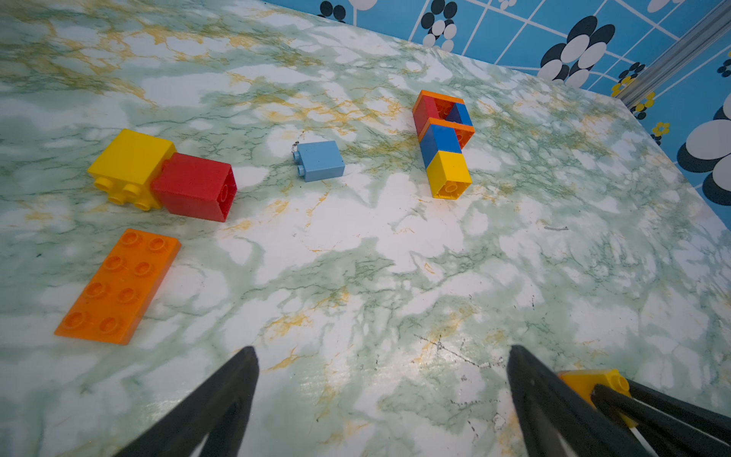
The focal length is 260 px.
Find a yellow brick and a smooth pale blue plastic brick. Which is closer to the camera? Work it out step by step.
Yellow brick: pixel (125, 168), depth ≈ 17.4 cm
Smooth pale blue plastic brick: pixel (318, 159), depth ≈ 24.7 cm
Compare the depths: 17.4 < 24.7
Answer: yellow brick
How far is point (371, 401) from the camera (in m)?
0.18
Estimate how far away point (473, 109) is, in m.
0.41
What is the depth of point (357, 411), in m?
0.17
